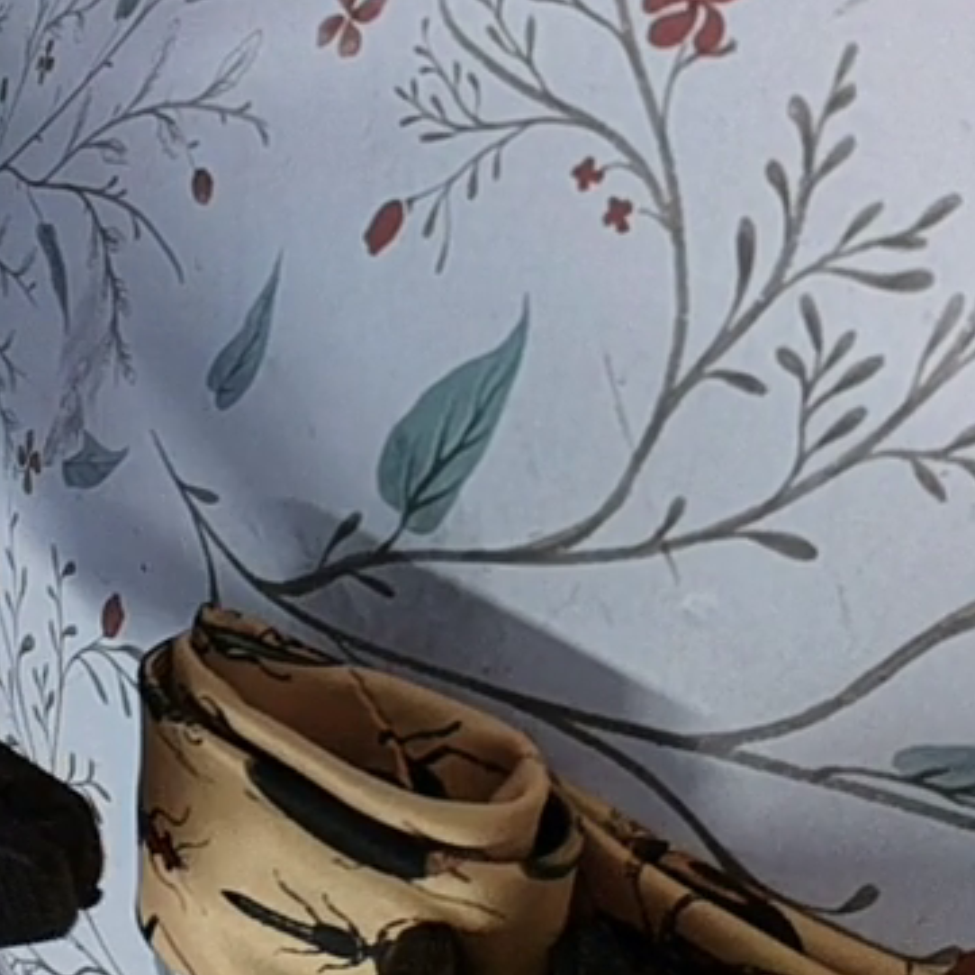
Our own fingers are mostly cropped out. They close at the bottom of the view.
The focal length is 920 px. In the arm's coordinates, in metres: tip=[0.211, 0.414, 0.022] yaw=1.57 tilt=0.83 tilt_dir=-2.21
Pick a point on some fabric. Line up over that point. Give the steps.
Fabric: pixel (336, 806)
Spot straight below the gripper: (561, 928)
Gap right in the picture ≈ -0.009 m
Gap up in the picture ≈ 0.021 m
Picture right, in the arm's axes = (cos(yaw), sin(yaw)) = (cos(1.57), sin(1.57)) = (0.001, 1.000)
Picture up, in the arm's axes = (-sin(yaw), cos(yaw)) = (-1.000, 0.001)
Move = gap right × picture right + gap up × picture up = -0.009 × (0.001, 1.000) + 0.021 × (-1.000, 0.001) = (-0.021, -0.009) m
Goal = tip + move = (0.211, 0.414) + (-0.021, -0.009) = (0.190, 0.405) m
Distance to move = √((-0.021)² + (-0.009)²) = 0.023 m
Lined up before moving (within 0.02 m)? 0.023 ≥ 0.02, so no
